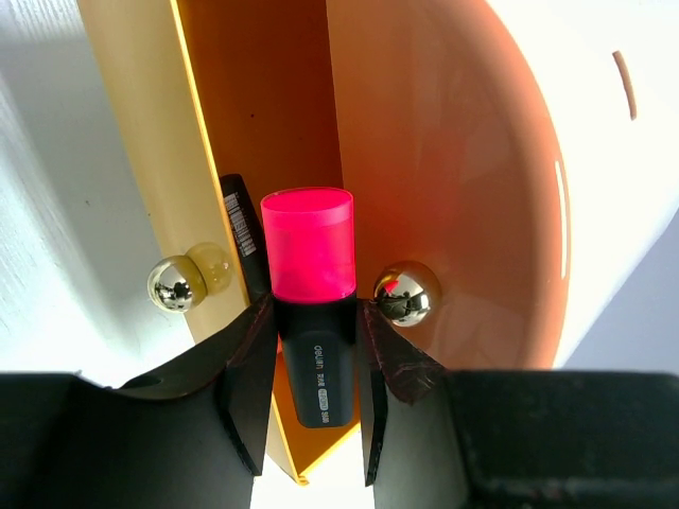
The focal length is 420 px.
Query: Which direction and how far sideways to align the fingertips with the shiny round knob at pixel (406, 288)?
A) left 3.0 centimetres B) right 3.0 centimetres
Result: B
